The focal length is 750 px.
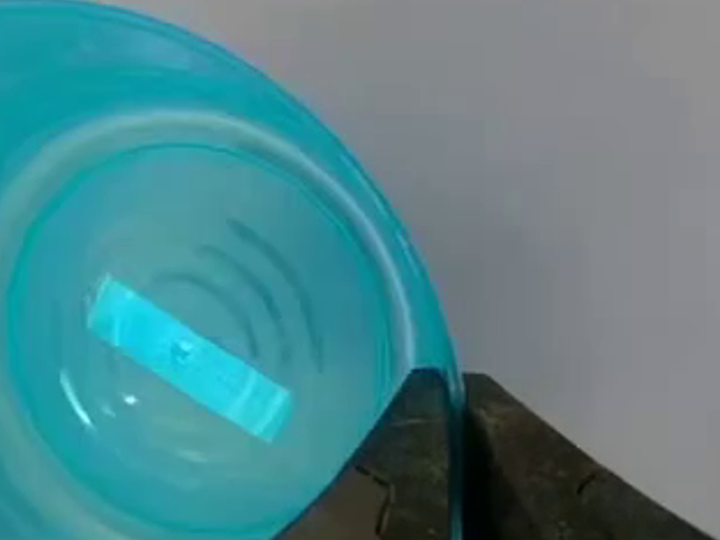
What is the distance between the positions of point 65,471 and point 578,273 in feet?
0.377

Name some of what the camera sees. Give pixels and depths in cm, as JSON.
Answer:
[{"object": "small teal plastic bowl", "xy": [75, 319], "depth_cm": 14.8}]

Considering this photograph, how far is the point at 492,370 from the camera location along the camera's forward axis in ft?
0.577

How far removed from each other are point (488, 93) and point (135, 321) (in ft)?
0.292

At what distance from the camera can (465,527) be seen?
0.293 ft

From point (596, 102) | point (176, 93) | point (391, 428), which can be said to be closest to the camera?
point (391, 428)

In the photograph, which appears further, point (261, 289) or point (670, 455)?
point (670, 455)

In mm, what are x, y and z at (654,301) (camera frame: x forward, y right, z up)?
(162, 65, -7)

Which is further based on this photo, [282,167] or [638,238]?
[638,238]

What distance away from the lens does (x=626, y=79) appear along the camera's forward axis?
156mm

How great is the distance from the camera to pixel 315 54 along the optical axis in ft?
0.576

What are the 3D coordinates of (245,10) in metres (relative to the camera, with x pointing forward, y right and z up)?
(0.179, -0.027, 0.061)

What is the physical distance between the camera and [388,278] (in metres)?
0.139

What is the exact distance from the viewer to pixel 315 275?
142 mm

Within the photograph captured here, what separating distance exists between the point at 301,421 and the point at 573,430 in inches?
2.66

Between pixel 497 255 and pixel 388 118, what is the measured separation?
1.57 inches

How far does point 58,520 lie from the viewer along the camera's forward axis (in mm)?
146

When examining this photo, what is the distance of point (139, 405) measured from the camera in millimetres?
149
